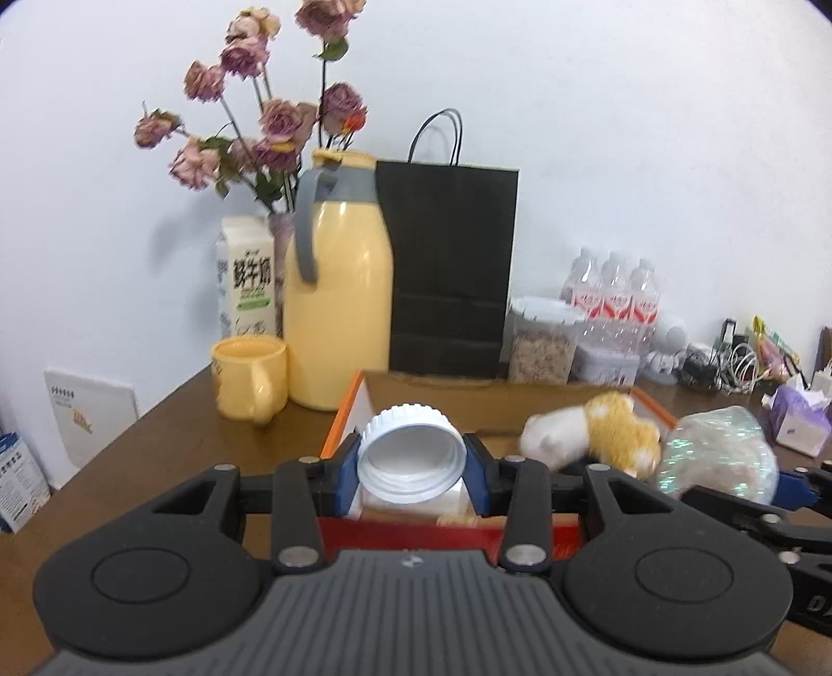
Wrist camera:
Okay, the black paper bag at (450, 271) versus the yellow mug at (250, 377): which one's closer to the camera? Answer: yellow mug
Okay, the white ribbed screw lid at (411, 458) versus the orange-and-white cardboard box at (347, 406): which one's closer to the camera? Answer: white ribbed screw lid
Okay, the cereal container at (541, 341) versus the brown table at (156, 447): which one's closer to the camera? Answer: brown table
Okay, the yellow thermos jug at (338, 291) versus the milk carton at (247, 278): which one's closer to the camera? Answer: yellow thermos jug
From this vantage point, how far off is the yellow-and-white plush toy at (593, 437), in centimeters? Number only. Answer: 31.9
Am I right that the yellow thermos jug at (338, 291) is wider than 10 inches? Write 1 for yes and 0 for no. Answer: 0
